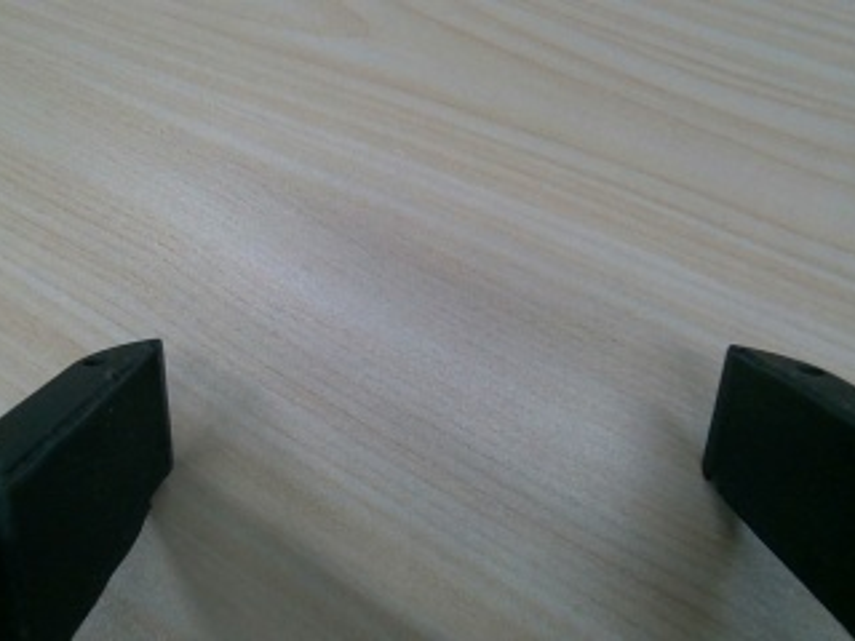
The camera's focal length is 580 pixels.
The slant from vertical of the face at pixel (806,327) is 90 deg.
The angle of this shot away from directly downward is 27 deg.
